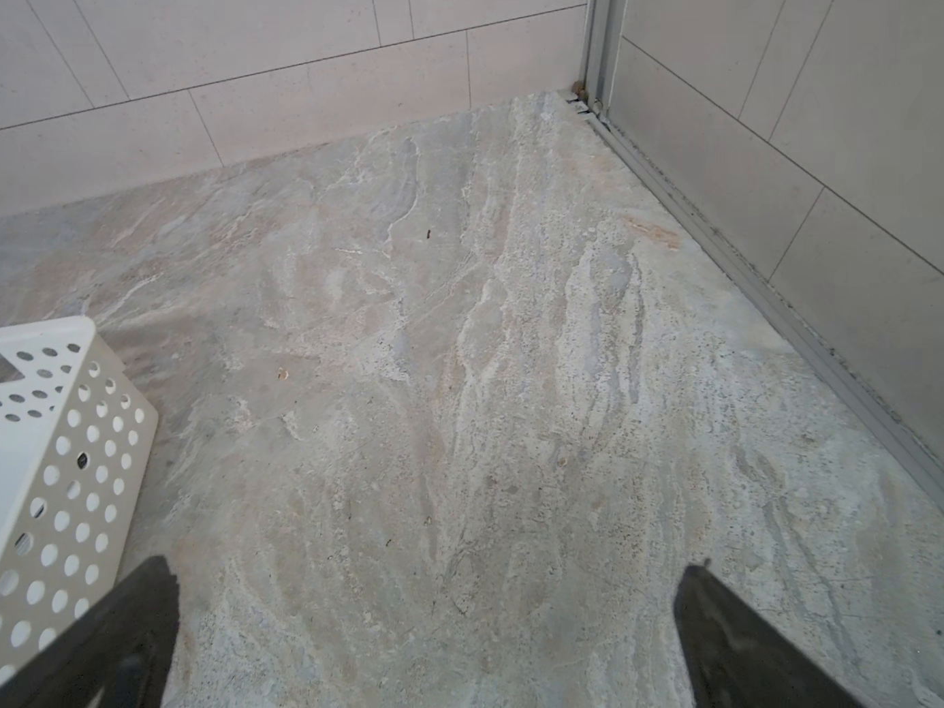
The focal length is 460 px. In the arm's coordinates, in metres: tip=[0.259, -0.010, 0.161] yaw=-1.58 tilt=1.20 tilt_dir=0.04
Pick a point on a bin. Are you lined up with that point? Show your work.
Bin: at (80, 456)
Spot straight below the gripper: (491, 674)
Offset right in the image ≈ -0.215 m
Offset up in the image ≈ 0.083 m
Image right, in the arm's axes = (cos(yaw), sin(yaw)) = (cos(-1.58), sin(-1.58)) = (-0.009, -1.000)
Image up, in the arm's axes = (-sin(yaw), cos(yaw)) = (1.000, -0.009)
Move = offset right × image right + offset up × image up = -0.215 × (-0.009, -1.000) + 0.083 × (1.000, -0.009) = (0.085, 0.214) m
New position = tip + move = (0.259, -0.010) + (0.085, 0.214) = (0.344, 0.204) m
Length of the move = √(0.085² + 0.214²) = 0.230 m
Lined up (within 0.02 m)? 0.230 ≥ 0.02, so no
